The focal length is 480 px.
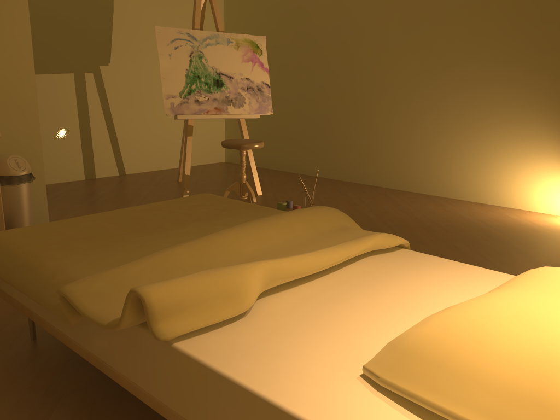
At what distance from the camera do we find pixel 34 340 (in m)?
1.87

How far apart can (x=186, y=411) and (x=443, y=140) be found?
4.00 metres

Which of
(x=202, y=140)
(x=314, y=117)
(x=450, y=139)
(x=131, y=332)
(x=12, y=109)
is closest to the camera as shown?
(x=131, y=332)

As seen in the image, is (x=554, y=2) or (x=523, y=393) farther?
(x=554, y=2)

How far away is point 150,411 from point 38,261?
58 centimetres

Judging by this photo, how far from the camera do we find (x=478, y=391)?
0.83m

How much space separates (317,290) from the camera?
4.71 feet

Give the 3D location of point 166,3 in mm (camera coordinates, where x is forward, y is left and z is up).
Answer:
(5471, 1280, 2329)

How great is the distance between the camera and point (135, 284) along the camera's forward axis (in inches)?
51.6

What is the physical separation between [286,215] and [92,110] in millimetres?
3875

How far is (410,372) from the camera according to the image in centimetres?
92

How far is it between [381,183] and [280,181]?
42.0 inches

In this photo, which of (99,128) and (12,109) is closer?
(12,109)

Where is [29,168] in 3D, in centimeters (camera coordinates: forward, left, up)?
(305, 158, 26)

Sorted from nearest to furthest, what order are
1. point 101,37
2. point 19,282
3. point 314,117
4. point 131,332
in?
point 131,332 < point 19,282 < point 101,37 < point 314,117

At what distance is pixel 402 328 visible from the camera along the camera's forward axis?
1216mm

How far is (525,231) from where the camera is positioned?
3537 millimetres

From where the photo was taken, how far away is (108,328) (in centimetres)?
115

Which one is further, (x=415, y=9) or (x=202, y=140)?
(x=202, y=140)

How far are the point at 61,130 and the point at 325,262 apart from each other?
4.16 m

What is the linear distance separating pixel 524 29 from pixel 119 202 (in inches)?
144

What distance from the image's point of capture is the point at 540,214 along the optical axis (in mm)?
4054

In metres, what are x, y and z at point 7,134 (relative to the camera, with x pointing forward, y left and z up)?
(3.17, 1.78, 0.49)
